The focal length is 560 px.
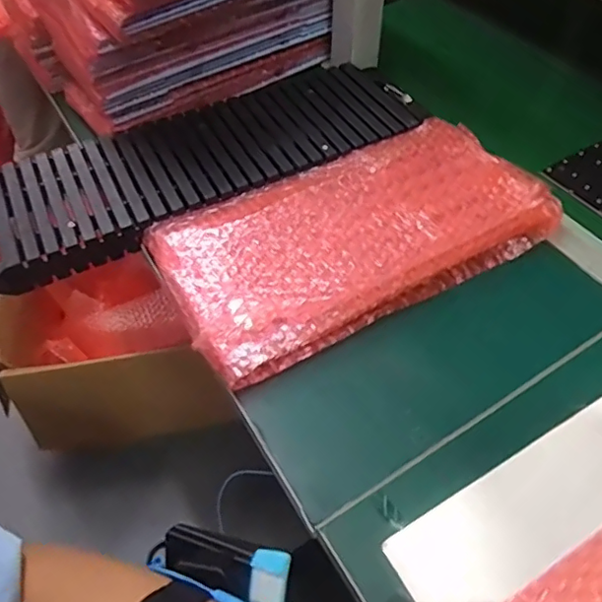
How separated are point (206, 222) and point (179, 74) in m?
0.21

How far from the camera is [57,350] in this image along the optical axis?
1051 mm

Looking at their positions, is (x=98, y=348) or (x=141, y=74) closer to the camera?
(x=141, y=74)

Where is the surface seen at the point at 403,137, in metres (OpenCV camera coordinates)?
(0.099, -0.158, 0.532)

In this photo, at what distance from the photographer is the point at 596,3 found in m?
0.81

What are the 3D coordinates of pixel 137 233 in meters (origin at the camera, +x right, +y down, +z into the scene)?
(-0.139, -0.058, 0.473)

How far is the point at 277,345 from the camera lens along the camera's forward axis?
15.92 inches

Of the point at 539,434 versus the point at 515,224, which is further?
the point at 515,224

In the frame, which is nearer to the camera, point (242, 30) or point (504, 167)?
point (504, 167)

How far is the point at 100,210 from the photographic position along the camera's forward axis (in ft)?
1.64

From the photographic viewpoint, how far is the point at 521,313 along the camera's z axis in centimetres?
46.8

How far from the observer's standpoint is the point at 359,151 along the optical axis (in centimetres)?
52.1

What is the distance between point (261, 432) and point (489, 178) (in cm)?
30.2

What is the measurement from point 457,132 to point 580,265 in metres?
0.17

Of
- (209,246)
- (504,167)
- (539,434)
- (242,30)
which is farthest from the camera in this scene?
(242,30)

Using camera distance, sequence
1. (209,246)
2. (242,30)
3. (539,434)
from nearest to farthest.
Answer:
1. (539,434)
2. (209,246)
3. (242,30)

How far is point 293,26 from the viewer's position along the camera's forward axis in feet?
2.05

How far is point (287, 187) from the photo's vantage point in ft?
1.64

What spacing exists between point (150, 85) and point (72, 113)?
0.531 ft

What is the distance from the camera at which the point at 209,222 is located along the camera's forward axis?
47.2cm

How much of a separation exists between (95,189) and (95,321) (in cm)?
56.9

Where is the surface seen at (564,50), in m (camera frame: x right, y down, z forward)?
(0.413, -0.393, 0.861)

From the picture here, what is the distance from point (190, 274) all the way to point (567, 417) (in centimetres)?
29.1
